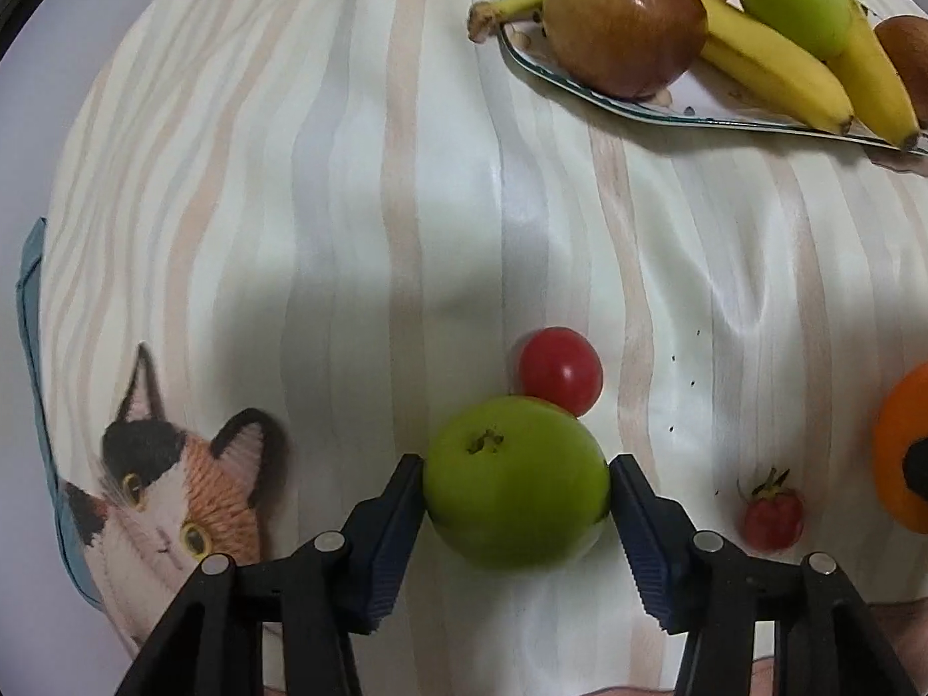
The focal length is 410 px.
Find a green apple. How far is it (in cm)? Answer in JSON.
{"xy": [517, 481], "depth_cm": 9.2}
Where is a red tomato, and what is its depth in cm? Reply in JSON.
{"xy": [561, 370], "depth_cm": 11.0}
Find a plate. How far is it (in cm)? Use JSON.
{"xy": [648, 109], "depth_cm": 11.2}
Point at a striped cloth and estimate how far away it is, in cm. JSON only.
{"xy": [380, 203], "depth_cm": 10.6}
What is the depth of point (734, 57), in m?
0.10
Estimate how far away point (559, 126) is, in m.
0.12
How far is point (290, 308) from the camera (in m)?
0.10
